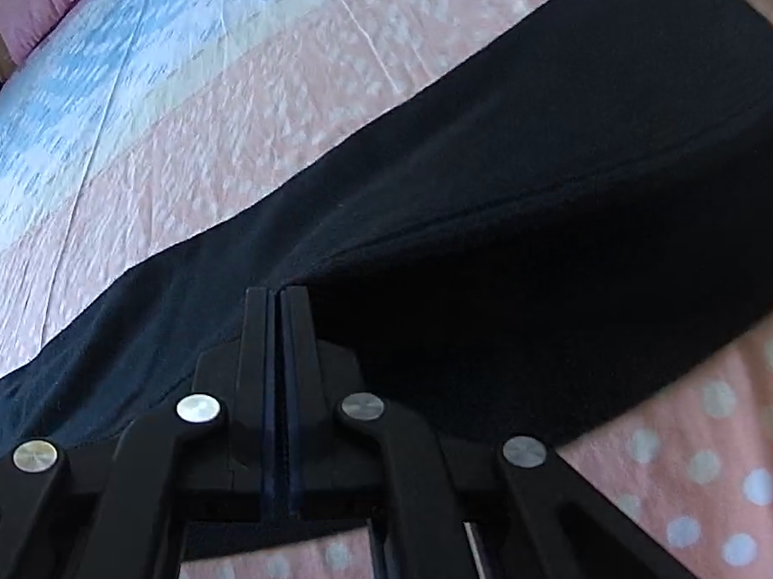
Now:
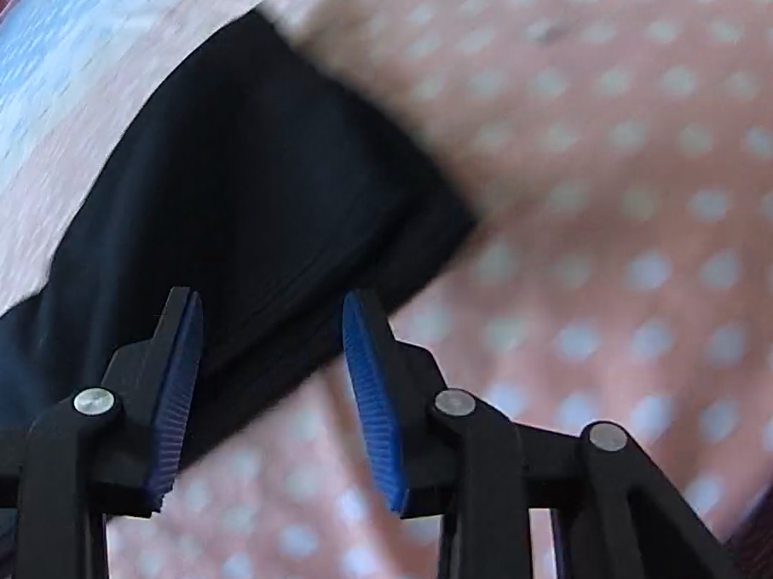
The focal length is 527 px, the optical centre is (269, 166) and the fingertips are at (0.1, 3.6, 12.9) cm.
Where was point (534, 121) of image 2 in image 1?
out of view
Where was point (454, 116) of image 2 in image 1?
out of view
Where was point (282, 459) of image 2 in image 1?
[683, 439]
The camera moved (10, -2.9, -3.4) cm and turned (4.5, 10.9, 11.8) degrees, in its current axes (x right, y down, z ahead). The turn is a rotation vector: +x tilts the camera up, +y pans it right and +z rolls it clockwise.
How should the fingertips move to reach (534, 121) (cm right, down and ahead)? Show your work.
In image 1: out of view, so can't triangulate
Depth by eye ≈ 13.5 cm
Right of the camera ≈ 7.5 cm
Down from the camera ≈ -1.3 cm
From the fingertips = (right, down, depth) - fingertips = (7.5, -1.3, 13.5) - (0.1, 3.6, 12.9) = (7.4, -4.9, 0.6) cm
Between the fingers? no
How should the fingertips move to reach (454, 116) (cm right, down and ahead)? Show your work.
In image 1: out of view, so can't triangulate
Depth by eye ≈ 15.2 cm
Right of the camera ≈ 5.6 cm
Down from the camera ≈ -1.5 cm
From the fingertips = (right, down, depth) - fingertips = (5.6, -1.5, 15.2) - (0.1, 3.6, 12.9) = (5.5, -5.1, 2.3) cm
Between the fingers? no
